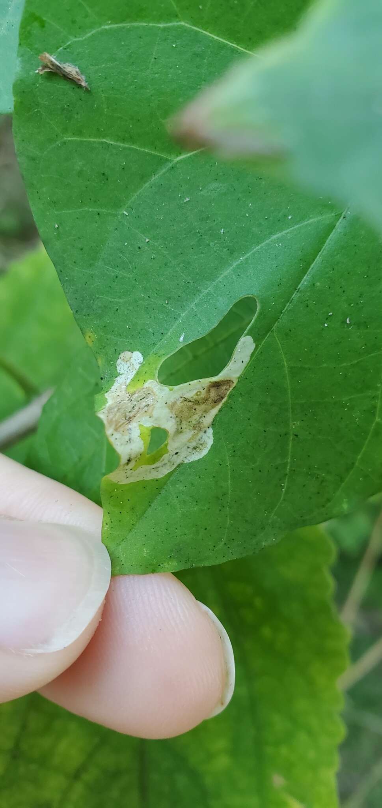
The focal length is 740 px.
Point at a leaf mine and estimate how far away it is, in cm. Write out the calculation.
Position in the image: (165, 416)
Endpoints: (110, 474), (253, 350)
Apparent size = sqrt((253 - 110)^2 + (474 - 350)^2) = 189 px
Actual size ≈ 2.1 cm
Depth = focal length * actual size / apparent size = 740 * 2.1 / 189 = 8.2 cm
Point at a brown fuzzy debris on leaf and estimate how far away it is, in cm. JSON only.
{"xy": [62, 70], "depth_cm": 7.6}
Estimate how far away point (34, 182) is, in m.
0.078
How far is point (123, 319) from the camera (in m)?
0.081
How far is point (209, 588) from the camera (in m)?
0.132
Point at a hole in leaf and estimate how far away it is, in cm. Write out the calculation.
Position in the image: (209, 347)
Endpoints: (161, 384), (257, 305)
Apparent size = sqrt((257 - 161)^2 + (384 - 305)^2) = 124 px
Actual size ≈ 1.6 cm
Depth = focal length * actual size / apparent size = 740 * 1.6 / 124 = 9.5 cm
